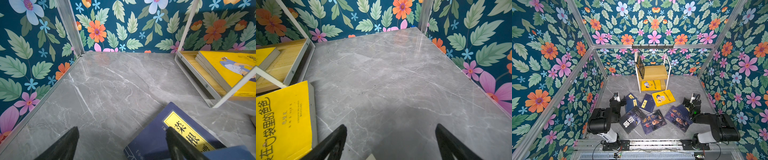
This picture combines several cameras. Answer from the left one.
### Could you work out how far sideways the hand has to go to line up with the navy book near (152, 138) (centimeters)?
5.2 cm right

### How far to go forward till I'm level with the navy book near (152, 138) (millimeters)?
33 mm

